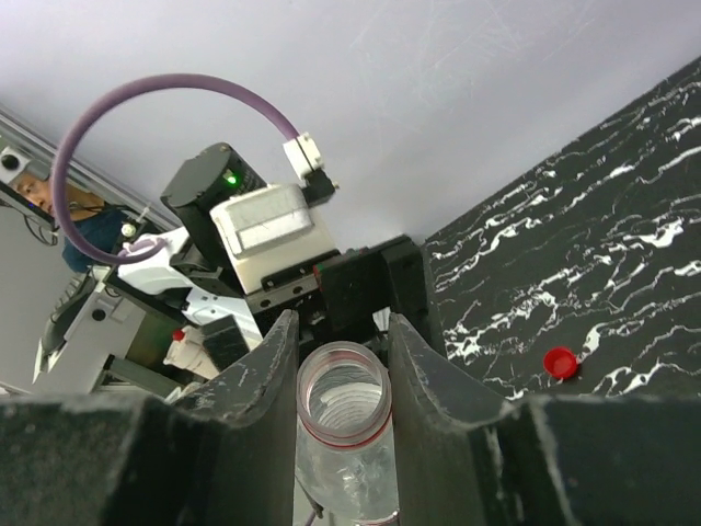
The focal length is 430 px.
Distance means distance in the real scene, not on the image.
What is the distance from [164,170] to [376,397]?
0.708 m

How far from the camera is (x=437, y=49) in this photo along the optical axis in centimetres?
60.1

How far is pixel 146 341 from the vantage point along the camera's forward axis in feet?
8.384

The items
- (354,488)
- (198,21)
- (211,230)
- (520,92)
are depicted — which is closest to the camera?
(354,488)

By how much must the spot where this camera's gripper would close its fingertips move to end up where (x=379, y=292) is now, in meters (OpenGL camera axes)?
(0.017, 0.004, -0.115)

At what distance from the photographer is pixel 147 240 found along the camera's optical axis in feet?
1.528

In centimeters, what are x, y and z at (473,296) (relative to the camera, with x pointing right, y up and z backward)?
(17.0, -4.1, -61.4)

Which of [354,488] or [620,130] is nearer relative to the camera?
[354,488]

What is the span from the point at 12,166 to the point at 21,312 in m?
1.663

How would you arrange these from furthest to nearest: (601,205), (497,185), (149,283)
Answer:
(497,185) > (601,205) > (149,283)

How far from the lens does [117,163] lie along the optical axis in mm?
729

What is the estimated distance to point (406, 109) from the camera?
2.160ft

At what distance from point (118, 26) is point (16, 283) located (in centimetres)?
194.5

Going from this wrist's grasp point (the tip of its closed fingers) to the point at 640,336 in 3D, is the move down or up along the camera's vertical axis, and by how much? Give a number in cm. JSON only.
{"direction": "down", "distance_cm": 5.0}

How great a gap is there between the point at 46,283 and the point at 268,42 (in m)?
2.101

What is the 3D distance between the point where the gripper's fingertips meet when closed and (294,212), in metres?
0.081

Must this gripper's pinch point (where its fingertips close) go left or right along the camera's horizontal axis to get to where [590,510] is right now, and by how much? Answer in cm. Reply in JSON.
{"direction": "right", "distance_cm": 1.8}

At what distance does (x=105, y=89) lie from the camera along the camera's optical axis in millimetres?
645

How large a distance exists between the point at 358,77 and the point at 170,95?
289mm

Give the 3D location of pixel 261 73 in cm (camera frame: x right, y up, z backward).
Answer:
(-13.8, 28.5, -62.9)

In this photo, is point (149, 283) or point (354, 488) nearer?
point (354, 488)

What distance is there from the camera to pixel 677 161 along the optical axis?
1.639 feet

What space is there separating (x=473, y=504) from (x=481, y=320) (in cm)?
55.9

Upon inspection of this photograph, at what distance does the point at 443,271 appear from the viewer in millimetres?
691

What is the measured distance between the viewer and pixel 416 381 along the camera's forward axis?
0.087m

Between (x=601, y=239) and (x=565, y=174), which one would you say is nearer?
(x=601, y=239)

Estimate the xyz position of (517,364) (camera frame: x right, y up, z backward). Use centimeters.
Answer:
(19.2, -11.4, -50.5)
